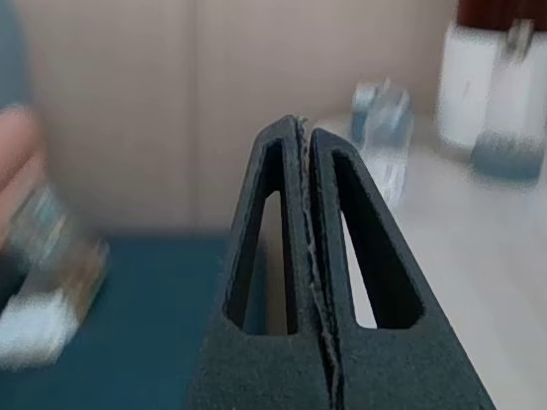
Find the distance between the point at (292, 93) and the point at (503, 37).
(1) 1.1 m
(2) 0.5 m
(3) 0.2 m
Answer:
2
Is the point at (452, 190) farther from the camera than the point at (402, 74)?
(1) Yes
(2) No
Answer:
2
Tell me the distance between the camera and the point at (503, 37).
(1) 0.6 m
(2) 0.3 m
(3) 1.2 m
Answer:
3
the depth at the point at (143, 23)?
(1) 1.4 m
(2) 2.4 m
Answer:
1
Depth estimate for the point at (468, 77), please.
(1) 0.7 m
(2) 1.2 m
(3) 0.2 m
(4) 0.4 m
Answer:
2
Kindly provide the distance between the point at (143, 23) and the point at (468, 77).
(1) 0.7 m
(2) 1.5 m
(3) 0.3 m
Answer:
1
